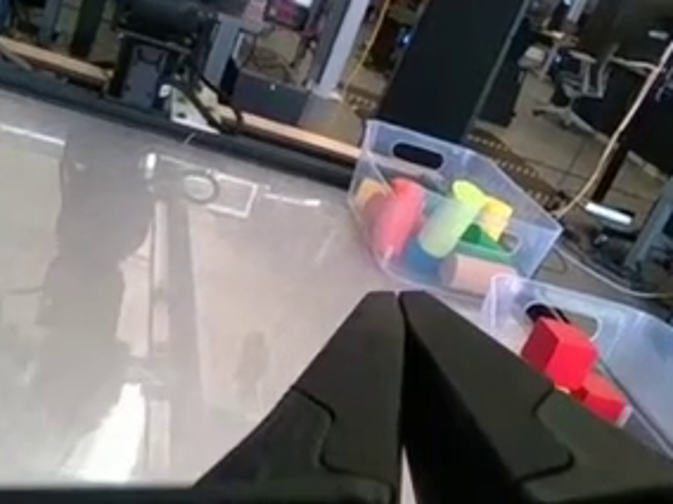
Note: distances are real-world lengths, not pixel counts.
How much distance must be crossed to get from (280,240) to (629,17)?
4260mm

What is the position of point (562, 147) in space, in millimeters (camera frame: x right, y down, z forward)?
(1415, -656, 4806)

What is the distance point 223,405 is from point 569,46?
15.622 feet

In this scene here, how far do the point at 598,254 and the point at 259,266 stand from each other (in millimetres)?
3742

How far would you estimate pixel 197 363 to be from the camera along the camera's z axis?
1.389ft

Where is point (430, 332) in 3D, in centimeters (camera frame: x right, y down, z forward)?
(1.1, 0.9, 9.1)

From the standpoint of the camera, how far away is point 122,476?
328 millimetres

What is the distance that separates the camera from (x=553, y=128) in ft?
15.995

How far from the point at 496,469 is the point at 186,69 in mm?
729

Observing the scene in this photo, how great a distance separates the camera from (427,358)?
0.087 m

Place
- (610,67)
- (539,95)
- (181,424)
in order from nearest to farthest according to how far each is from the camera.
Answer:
(181,424)
(610,67)
(539,95)

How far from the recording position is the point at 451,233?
60.9 cm

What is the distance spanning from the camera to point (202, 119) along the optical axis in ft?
2.456

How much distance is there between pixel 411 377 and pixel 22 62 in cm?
70.5

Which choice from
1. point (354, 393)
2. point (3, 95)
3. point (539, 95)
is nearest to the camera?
point (354, 393)

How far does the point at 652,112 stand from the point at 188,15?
3.852m

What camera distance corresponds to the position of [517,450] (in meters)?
0.065

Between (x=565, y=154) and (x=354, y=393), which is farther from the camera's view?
(x=565, y=154)

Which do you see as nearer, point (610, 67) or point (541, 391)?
point (541, 391)

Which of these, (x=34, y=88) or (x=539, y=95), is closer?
(x=34, y=88)

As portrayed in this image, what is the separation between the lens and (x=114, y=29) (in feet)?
2.370

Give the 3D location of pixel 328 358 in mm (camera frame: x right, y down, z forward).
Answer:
(-1, 11, 84)

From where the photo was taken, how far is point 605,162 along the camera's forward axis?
14.390ft
